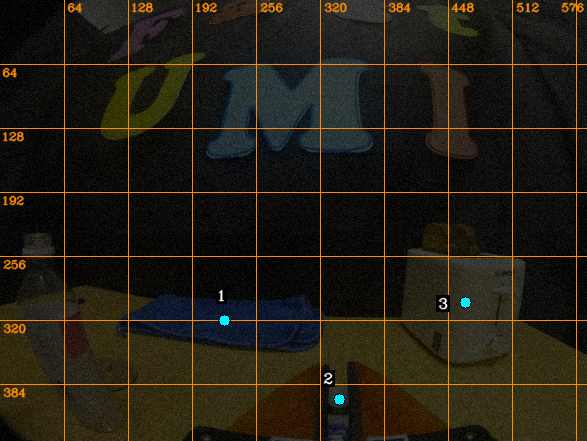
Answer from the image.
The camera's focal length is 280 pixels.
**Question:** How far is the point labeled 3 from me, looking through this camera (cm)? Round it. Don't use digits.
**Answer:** Twenty-six centimetres.

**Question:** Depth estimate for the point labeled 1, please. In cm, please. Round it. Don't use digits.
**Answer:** Forty-two centimetres.

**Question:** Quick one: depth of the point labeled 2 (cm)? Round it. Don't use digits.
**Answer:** Ten centimetres.

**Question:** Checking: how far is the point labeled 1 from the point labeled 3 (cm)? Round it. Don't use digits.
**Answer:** Thirty-seven centimetres.

